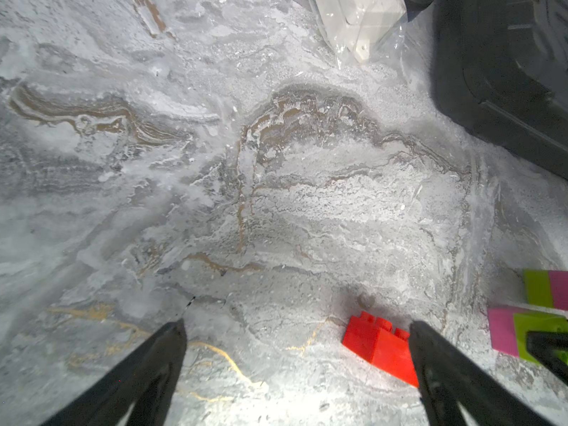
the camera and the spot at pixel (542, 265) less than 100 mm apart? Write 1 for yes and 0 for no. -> 0
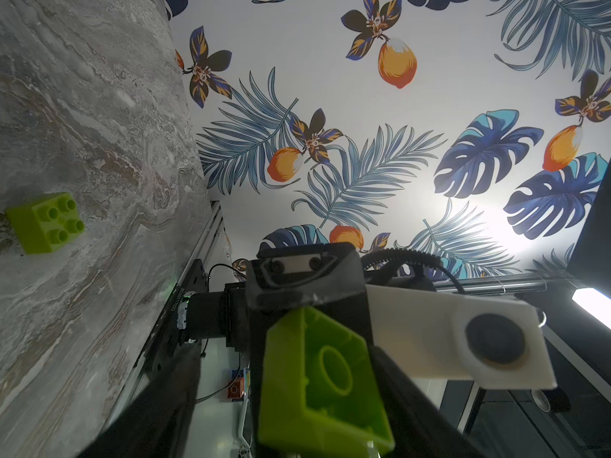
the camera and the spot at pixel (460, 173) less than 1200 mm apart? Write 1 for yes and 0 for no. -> 1
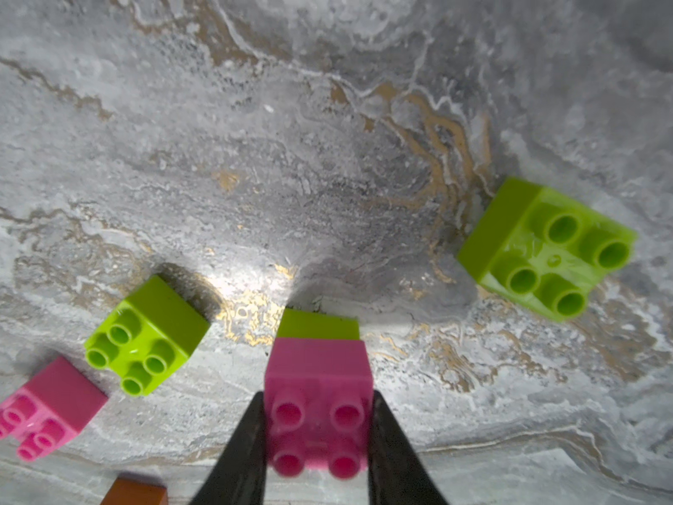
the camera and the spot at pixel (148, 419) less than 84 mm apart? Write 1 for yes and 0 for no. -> 0
